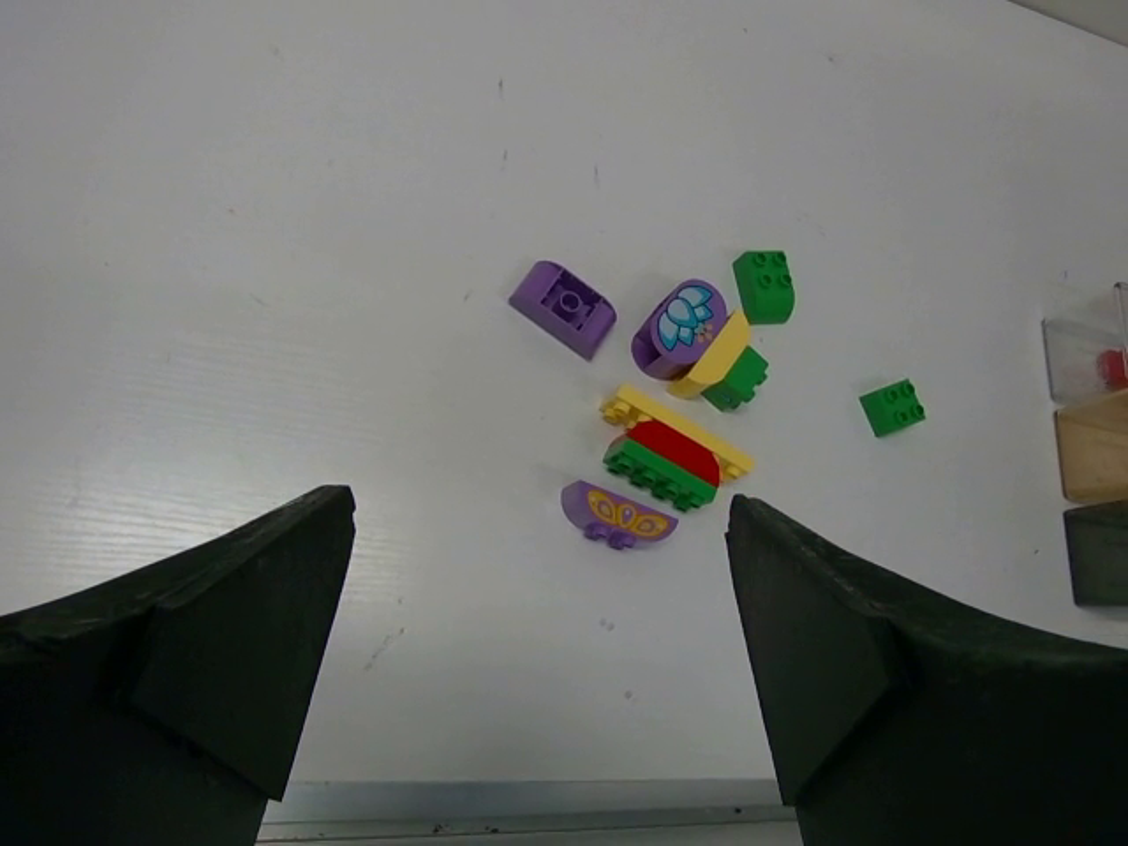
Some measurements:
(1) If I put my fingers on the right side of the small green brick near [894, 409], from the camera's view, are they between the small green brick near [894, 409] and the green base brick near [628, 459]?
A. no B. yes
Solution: A
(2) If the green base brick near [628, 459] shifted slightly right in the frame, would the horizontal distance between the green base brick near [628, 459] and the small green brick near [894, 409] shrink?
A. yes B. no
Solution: A
